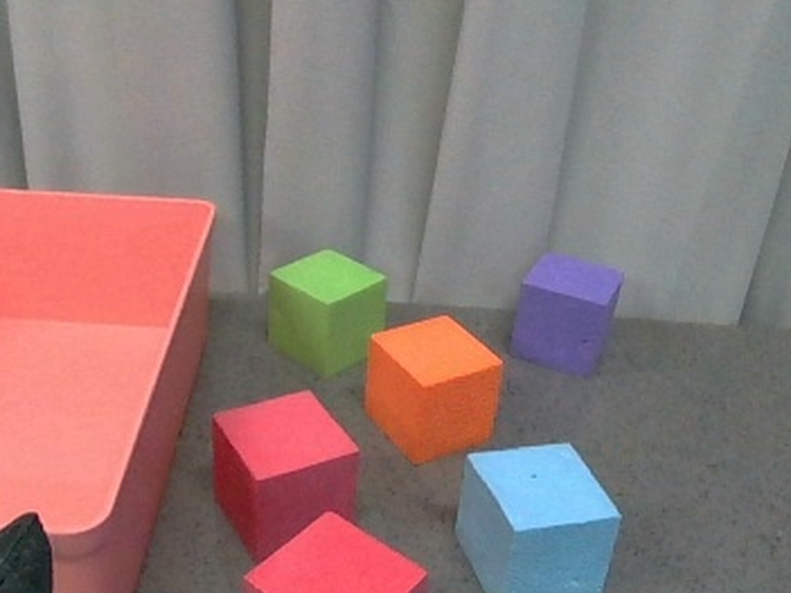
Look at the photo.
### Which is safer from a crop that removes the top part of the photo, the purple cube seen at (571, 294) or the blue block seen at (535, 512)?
the blue block

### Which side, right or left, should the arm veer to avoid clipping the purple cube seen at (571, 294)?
left

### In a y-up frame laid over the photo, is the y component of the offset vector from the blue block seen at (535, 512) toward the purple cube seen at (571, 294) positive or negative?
positive

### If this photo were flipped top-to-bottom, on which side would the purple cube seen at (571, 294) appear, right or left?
right

